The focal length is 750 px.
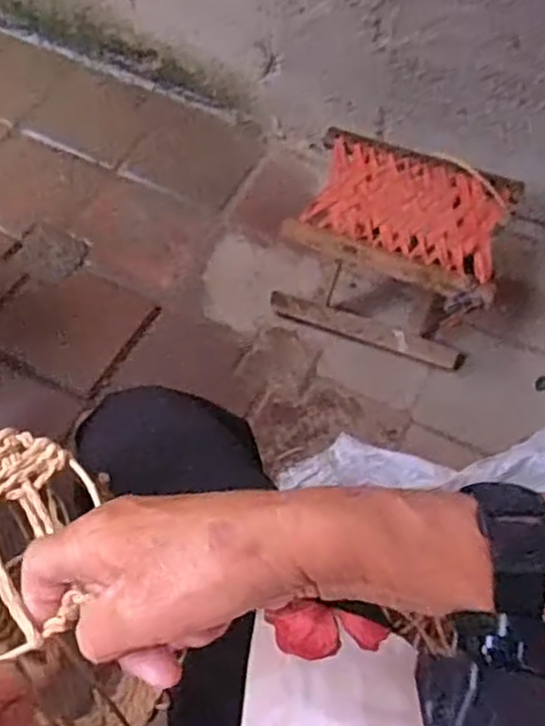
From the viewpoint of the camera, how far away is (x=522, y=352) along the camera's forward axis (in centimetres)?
121.8

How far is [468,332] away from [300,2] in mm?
576

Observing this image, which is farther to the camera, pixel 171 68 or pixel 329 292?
pixel 171 68

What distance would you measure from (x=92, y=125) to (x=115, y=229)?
267 mm

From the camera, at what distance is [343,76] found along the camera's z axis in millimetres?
1301

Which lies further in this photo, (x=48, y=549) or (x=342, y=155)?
(x=342, y=155)

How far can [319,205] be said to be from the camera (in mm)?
1073

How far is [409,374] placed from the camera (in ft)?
3.79

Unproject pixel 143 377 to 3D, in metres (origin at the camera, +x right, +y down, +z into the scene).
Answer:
(-0.190, 0.024, 1.094)

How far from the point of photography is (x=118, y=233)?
1254mm

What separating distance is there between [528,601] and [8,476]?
0.24 m

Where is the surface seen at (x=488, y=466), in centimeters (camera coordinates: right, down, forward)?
(24.2, 11.9, 86.7)

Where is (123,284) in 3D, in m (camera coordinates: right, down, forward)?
(-0.237, -0.122, 1.188)

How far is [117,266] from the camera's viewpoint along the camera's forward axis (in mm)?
1209

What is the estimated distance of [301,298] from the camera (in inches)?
46.76

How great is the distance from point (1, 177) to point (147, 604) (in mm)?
1178

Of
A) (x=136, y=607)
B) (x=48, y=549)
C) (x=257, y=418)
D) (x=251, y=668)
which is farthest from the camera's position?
(x=257, y=418)

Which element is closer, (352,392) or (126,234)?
(352,392)

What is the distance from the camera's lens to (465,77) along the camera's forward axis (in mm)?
1245

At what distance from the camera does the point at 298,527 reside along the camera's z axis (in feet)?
0.89

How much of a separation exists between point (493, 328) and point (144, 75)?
2.595 feet

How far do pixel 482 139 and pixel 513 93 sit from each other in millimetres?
99

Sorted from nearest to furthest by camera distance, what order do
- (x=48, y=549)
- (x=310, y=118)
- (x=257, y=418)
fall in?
(x=48, y=549) < (x=257, y=418) < (x=310, y=118)
